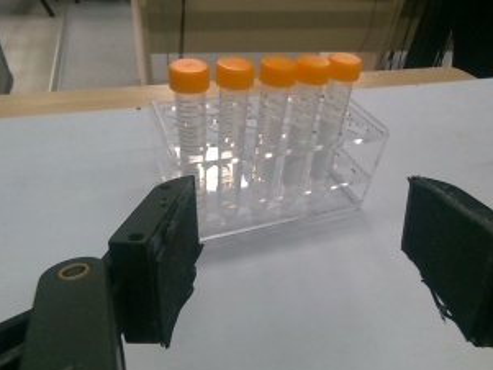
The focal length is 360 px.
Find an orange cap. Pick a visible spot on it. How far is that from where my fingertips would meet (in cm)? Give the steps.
Where the fingertips would meet: at (296, 202), depth: about 11.2 cm
Orange cap: at (189, 69), depth: about 18.2 cm
Forward = object depth - fingertip depth = 18.2 - 11.2 = 7.0 cm
Right of the fingertips: about -4.9 cm
Down from the fingertips: about -6.7 cm
Distance = sqrt(forward^2 + right^2 + down^2) = sqrt(7.0^2 + (-4.9)^2 + (-6.7)^2) = 10.9 cm
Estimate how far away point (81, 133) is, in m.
0.339
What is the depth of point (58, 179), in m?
0.286
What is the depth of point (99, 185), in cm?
28.6
